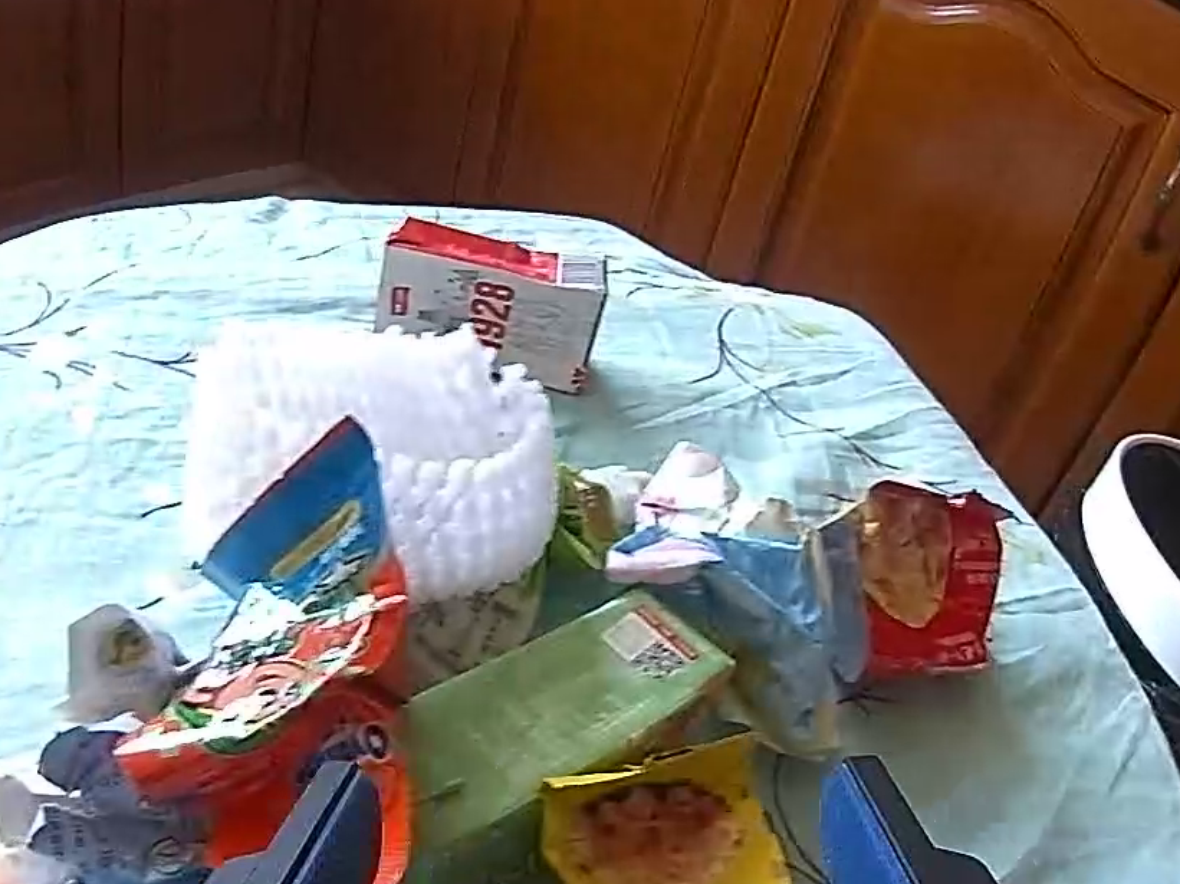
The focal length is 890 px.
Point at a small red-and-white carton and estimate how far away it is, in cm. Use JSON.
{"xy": [535, 306], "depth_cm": 32.8}
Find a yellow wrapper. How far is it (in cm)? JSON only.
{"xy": [671, 858], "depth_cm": 16.6}
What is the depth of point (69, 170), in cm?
118.8
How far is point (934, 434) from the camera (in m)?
0.379
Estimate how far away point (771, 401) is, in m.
0.377
